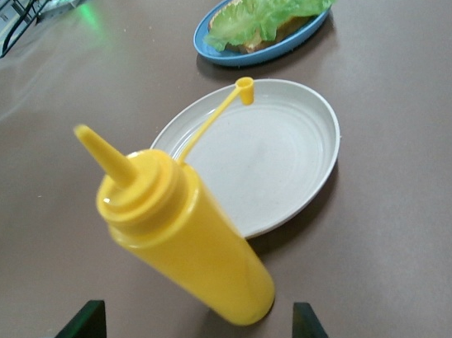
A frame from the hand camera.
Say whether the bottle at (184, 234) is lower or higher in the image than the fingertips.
Higher.

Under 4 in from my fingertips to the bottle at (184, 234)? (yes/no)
Yes.

